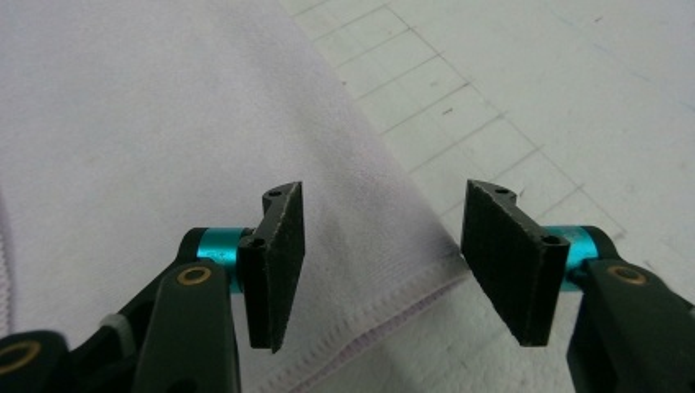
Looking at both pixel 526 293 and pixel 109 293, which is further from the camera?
pixel 109 293

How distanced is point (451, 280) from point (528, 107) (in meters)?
0.09

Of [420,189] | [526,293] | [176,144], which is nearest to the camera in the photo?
[526,293]

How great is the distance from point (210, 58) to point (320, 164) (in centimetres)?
8.3

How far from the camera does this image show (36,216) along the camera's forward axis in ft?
0.42

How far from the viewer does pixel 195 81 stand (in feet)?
0.50

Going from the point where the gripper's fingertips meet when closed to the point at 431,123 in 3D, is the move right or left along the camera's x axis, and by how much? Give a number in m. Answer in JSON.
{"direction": "right", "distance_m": 0.024}

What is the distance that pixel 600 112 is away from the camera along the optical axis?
0.14 metres

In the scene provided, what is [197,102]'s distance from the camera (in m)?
0.15

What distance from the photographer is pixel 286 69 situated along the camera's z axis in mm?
149

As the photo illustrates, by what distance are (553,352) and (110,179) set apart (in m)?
0.16

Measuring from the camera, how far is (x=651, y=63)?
14.7 centimetres

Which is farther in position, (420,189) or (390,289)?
(420,189)

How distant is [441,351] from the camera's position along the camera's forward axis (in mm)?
106

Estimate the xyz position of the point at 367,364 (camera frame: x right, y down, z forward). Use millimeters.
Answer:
(5, 42, 89)

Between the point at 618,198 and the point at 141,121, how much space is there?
183 mm

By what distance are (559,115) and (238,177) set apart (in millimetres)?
124

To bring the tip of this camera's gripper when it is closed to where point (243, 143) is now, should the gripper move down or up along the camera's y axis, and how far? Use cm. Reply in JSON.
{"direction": "up", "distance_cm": 2.6}

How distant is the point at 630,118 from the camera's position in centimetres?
13.7

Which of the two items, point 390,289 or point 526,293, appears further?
point 390,289

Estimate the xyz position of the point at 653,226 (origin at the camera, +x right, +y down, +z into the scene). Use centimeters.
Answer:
(10.3, 1.0, 11.9)

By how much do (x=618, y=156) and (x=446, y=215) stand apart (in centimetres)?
7.5

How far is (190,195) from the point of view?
13.1cm

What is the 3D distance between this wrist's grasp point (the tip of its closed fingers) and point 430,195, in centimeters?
2.2

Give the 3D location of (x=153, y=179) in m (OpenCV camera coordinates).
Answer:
(-0.073, -0.006, 0.134)

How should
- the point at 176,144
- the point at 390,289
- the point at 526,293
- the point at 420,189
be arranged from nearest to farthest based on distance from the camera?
the point at 526,293 → the point at 390,289 → the point at 420,189 → the point at 176,144

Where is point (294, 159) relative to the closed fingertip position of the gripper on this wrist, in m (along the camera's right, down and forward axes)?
(-0.027, -0.019, 0.008)
